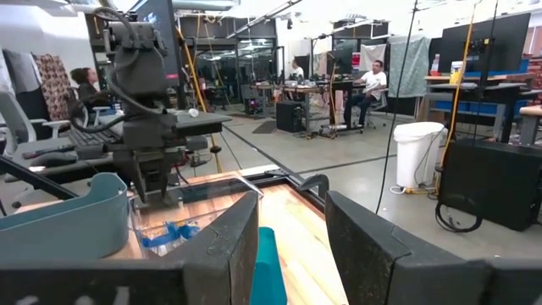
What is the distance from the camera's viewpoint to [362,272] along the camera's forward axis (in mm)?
74

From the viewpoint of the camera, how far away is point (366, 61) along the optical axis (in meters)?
4.736

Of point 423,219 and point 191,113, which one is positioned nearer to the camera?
point 191,113

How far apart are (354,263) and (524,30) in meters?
2.857

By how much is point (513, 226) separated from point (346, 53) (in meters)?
3.609

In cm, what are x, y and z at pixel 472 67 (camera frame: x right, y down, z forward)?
(176.6, -74.9, 234.3)

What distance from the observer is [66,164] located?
855 millimetres

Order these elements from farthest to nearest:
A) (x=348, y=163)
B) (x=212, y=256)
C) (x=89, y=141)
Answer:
(x=348, y=163)
(x=89, y=141)
(x=212, y=256)

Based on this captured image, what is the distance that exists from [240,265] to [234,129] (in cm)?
507.9

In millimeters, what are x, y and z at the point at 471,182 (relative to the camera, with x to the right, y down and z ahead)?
(1421, 201, 1895)

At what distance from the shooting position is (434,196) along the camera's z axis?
236.1 cm

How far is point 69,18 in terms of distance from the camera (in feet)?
15.073

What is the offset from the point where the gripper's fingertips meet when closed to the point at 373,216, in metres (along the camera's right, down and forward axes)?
(0.021, 0.000, -0.028)

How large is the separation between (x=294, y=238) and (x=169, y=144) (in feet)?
0.999

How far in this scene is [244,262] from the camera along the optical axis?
7.3 centimetres

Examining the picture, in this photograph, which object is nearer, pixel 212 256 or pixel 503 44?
pixel 212 256

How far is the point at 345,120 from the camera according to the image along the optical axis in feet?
14.989

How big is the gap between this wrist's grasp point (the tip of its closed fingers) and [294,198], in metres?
0.624

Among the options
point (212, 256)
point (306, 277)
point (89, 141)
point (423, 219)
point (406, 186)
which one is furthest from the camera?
point (406, 186)

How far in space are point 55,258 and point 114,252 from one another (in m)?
0.092

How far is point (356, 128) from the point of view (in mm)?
4699

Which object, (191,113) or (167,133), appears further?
(191,113)

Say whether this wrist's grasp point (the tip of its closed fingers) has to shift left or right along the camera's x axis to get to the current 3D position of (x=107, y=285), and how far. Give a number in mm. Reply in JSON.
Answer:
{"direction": "left", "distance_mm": 31}

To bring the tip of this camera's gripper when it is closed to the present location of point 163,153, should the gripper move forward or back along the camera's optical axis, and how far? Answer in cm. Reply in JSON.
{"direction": "forward", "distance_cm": 31.3}

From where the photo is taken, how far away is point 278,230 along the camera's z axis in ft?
1.900

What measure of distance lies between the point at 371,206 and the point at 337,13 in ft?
14.007

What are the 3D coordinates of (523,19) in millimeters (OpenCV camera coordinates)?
(1892, -991, 2010)
